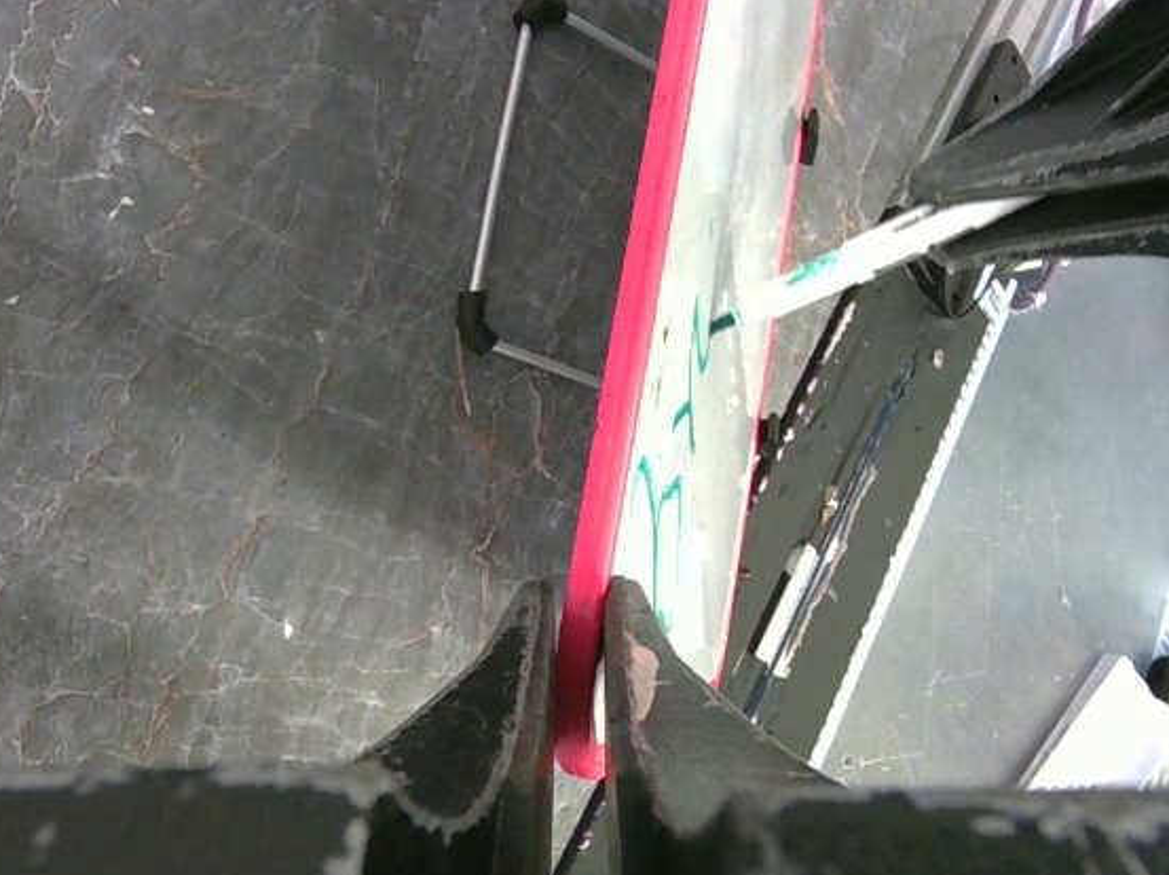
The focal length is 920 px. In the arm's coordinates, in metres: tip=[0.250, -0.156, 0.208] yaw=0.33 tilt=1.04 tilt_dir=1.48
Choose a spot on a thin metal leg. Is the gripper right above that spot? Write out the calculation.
Thin metal leg: pixel (580, 24)
Spot straight below the gripper: (249, 556)
Error right in the image: about 0.139 m
Error up in the image: about 0.229 m
Image right, in the arm's axes = (cos(yaw), sin(yaw)) = (cos(0.33), sin(0.33)) = (0.946, 0.324)
Image up, in the arm's axes = (-sin(yaw), cos(yaw)) = (-0.324, 0.946)
Move = error right * image right + error up * image up = 0.139 * (0.946, 0.324) + 0.229 * (-0.324, 0.946) = (0.057, 0.262) m
Target = tip + move = (0.250, -0.156) + (0.057, 0.262) = (0.307, 0.106) m
Length of the move = sqrt(0.057^2 + 0.262^2) = 0.268 m
Lined up (within 0.02 m)? 0.268 >= 0.02, so no
